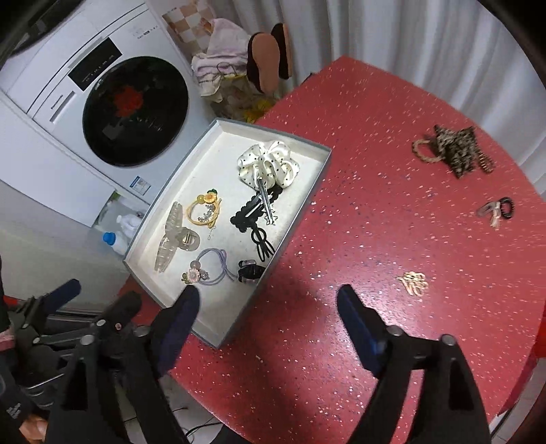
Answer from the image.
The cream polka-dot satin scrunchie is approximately 7.6 cm in width.
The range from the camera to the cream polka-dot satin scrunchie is 24.3 cm.
